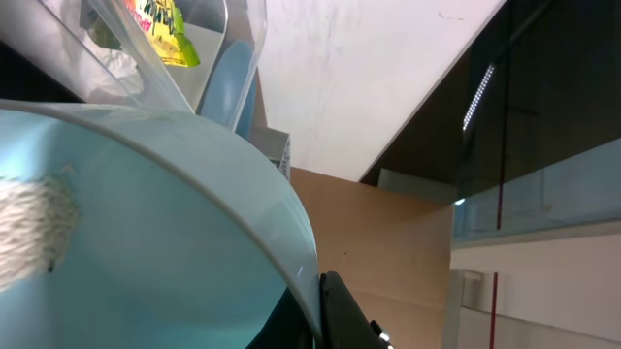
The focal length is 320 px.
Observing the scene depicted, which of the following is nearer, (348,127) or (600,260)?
(348,127)

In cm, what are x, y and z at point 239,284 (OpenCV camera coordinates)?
(-3.0, 4.4, 12.8)

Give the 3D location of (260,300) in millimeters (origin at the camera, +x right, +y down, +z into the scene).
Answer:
(-21, 50, 126)

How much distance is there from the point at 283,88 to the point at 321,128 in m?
0.197

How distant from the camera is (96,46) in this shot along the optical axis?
132 millimetres

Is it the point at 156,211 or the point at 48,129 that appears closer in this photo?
the point at 48,129

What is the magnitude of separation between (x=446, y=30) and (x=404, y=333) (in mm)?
1064

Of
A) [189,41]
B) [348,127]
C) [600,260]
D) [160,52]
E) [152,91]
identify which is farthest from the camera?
[600,260]

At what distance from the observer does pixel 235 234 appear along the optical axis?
4.70 inches

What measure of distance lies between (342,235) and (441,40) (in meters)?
0.868

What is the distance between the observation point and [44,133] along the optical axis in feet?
0.313

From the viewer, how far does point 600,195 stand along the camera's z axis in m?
1.287

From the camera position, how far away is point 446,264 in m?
1.246

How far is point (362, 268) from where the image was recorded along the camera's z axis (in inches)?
47.47

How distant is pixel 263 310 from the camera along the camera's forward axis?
12.7 centimetres

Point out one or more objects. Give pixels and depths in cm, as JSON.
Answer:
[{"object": "bowl", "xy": [146, 223], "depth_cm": 12.5}]

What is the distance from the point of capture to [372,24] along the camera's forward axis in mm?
493

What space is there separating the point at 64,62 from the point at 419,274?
4.171 feet
